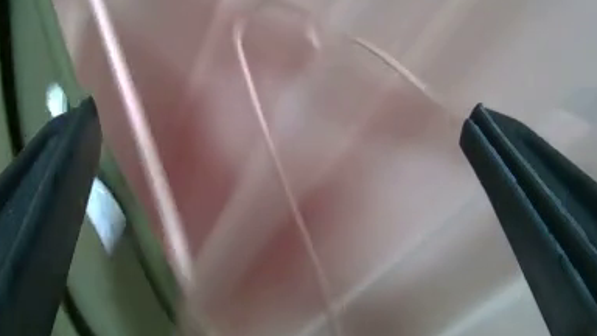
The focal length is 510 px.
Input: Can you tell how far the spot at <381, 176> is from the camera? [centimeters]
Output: Around 55 centimeters.
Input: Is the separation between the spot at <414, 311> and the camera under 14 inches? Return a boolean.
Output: False
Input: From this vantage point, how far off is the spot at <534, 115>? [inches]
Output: About 18 inches from the camera.
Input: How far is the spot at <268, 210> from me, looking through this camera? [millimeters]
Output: I'd say 631 millimeters.
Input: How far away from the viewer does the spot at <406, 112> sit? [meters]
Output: Somewhere near 0.49 meters.
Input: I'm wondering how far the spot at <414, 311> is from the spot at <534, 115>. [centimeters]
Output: My estimate is 34 centimeters.
